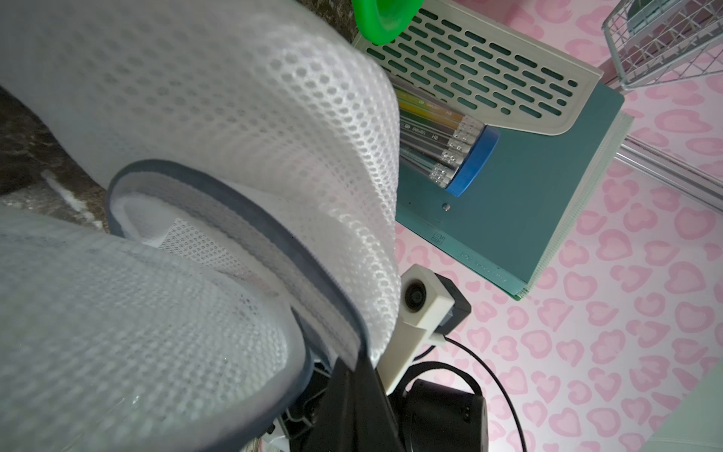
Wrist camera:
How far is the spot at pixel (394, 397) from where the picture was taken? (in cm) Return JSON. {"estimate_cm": 23.2}
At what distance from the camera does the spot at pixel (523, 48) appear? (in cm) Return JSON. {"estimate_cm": 29.9}
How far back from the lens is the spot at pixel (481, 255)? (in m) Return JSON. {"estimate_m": 0.279}
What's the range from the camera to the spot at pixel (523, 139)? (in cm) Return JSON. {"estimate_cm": 28.9}
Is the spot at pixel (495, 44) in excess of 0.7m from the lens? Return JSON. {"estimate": false}
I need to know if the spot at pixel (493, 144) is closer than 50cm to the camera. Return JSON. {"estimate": true}
